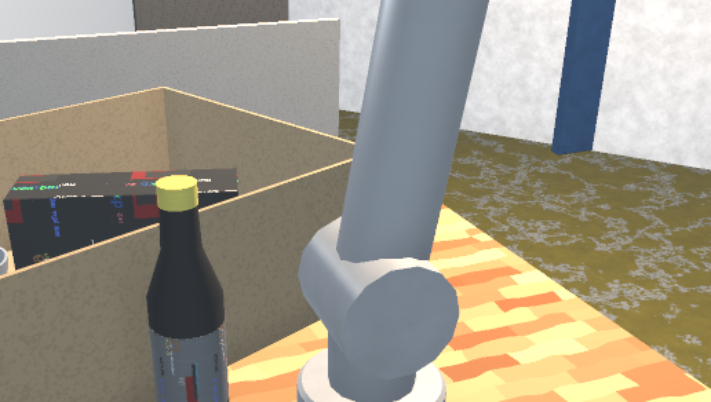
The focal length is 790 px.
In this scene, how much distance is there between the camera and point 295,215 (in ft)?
2.52

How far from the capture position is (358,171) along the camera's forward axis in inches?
23.60

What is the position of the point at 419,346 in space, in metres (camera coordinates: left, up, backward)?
(-0.050, -0.115, -0.621)

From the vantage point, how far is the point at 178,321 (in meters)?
0.58

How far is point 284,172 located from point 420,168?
1.302 ft

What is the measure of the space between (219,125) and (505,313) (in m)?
0.43

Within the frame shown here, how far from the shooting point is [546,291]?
3.015 feet

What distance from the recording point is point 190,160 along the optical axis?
108.6cm

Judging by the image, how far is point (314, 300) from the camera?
646 millimetres

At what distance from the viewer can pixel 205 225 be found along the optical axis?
686mm

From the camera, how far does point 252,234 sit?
2.401 feet

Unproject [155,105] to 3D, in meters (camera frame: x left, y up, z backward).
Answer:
(0.278, 0.133, -1.082)

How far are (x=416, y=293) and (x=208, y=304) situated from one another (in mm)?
158

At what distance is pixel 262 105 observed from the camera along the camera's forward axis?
1434 mm

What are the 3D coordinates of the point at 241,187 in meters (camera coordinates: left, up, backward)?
(0.148, 0.017, -1.022)
